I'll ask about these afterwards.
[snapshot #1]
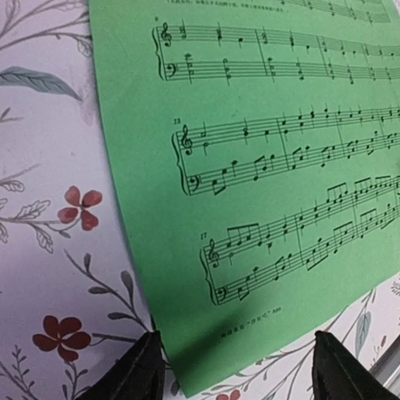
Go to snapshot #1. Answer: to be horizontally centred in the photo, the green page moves left.
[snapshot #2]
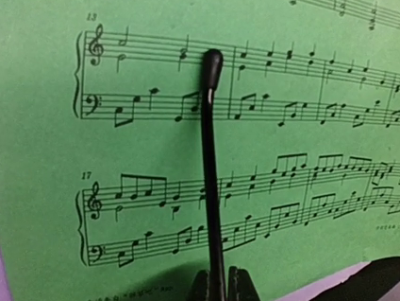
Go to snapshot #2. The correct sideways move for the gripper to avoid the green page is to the left.
